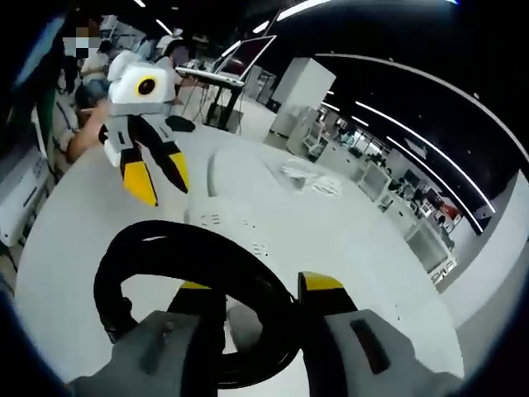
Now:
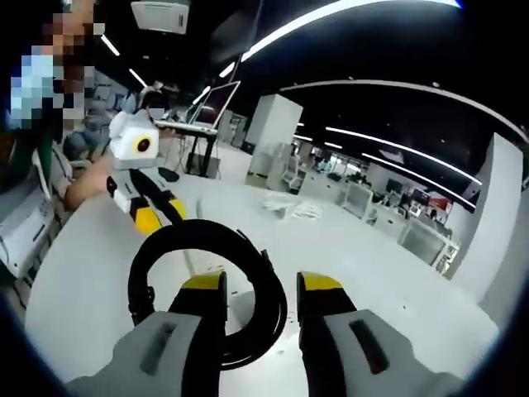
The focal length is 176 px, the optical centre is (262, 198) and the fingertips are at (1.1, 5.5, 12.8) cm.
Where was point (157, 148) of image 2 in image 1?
[165, 92]
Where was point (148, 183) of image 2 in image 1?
[149, 132]
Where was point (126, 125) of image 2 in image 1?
[128, 65]
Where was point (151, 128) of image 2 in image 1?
[160, 69]
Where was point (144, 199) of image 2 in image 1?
[137, 152]
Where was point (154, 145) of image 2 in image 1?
[161, 87]
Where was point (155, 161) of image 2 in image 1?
[170, 108]
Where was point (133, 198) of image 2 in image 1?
[124, 149]
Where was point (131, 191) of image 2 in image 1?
[123, 141]
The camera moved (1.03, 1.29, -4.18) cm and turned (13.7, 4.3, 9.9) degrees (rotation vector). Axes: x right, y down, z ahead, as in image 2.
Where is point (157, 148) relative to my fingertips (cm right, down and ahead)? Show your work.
In image 1: (165, 92)
Lens distortion: too large to triangulate
Depth by eye ≈ 22.4 cm
Right of the camera ≈ -16.0 cm
Down from the camera ≈ -7.6 cm
Offset = (right, down, depth) − fingertips = (-16.0, -7.6, 22.4) − (1.1, 5.5, 12.8) = (-17.1, -13.1, 9.6) cm
Would the fingertips close on that exact spot? no
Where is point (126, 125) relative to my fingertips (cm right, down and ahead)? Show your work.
In image 1: (128, 65)
Lens distortion: too large to triangulate
Depth by eye ≈ 17.2 cm
Right of the camera ≈ -19.0 cm
Down from the camera ≈ -10.2 cm
Offset = (right, down, depth) − fingertips = (-19.0, -10.2, 17.2) − (1.1, 5.5, 12.8) = (-20.1, -15.7, 4.4) cm
Would the fingertips close on that exact spot? no
